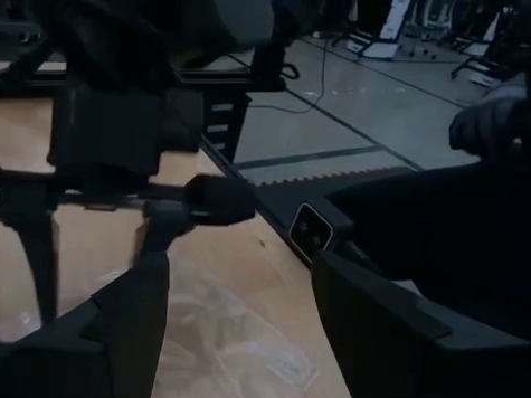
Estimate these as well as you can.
Q: how far do I still have to push forward to be even with the bag @ 221,334
A: Looks like 0.117 m.
Q: What up/down adjustment of the end effector, in its own frame, centers it on the bag @ 221,334?
A: Nudge it 0.122 m down.
Q: Compute the lateral displacement of the bag @ 221,334 from the center of the fingertips.
A: Estimate: 0.004 m to the left.
